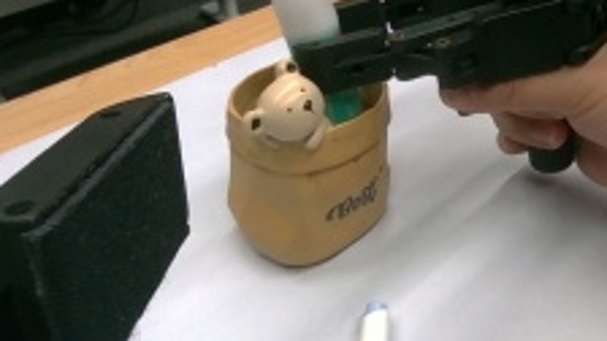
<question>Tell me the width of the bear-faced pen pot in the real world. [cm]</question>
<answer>7.4 cm</answer>
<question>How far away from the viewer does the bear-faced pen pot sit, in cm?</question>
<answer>25.9 cm</answer>
